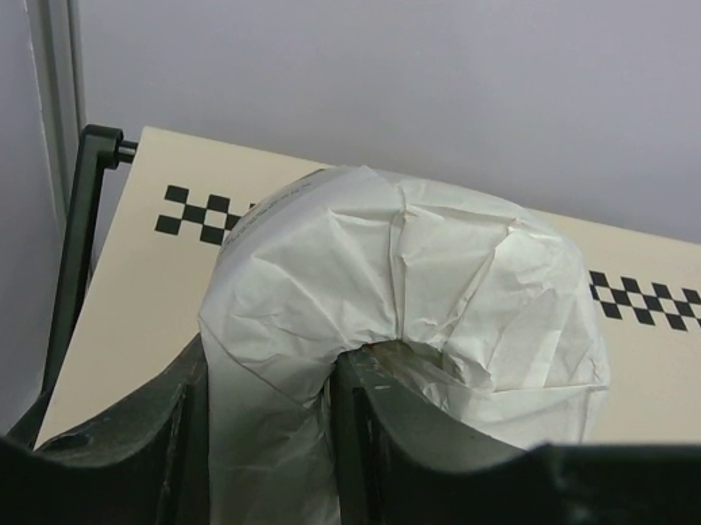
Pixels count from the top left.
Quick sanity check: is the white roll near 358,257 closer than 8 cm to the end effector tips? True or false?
true
